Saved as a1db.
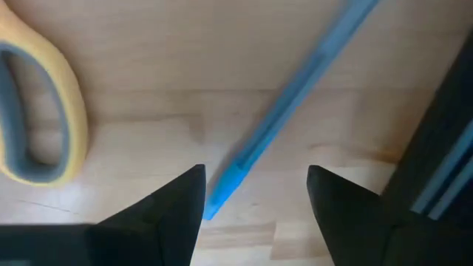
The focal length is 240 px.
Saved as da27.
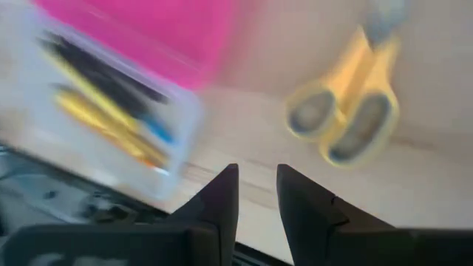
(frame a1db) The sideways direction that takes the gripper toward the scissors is left.
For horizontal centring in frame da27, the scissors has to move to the left.
